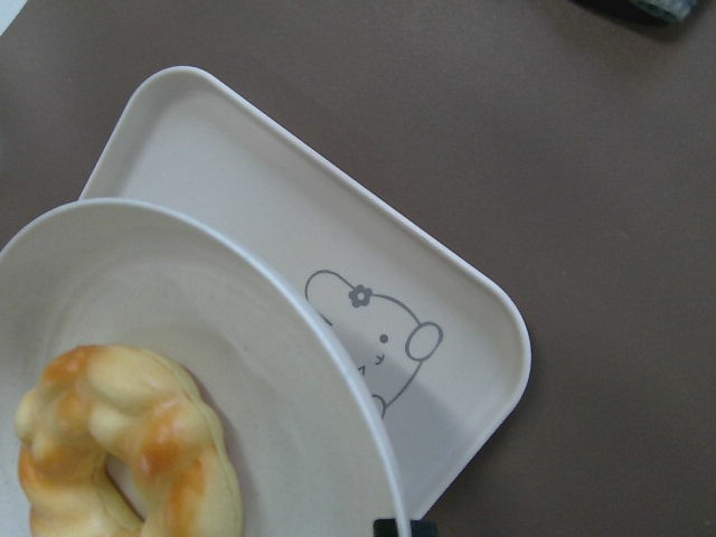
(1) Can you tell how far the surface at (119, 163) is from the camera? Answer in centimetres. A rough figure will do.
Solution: 26
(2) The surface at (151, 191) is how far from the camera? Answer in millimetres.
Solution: 257
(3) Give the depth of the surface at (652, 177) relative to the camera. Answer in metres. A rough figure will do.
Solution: 0.18
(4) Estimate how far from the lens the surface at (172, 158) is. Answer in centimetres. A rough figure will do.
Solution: 25
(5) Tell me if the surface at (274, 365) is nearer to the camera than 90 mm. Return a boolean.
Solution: false
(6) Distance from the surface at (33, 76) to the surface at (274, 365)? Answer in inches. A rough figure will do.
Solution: 9
